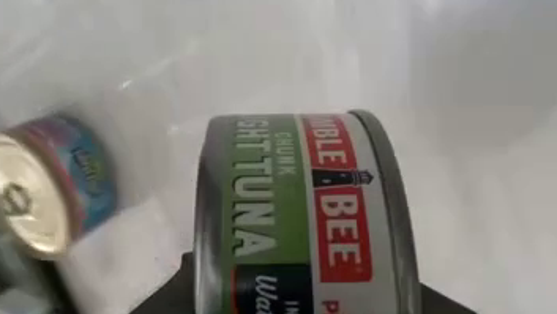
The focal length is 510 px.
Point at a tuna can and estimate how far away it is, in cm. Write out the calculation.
Location: (305, 257)
Edge pixels: (195, 296), (418, 290)
Apparent size = √((418 - 195)² + (296 - 290)²) = 223 px
True size ≈ 3.2 cm
Distance from the camera = focal length · true size / apparent size = 510 · 3.2 / 223 = 7.3 cm
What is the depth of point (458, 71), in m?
0.194
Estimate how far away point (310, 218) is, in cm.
7.7
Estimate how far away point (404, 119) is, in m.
0.213
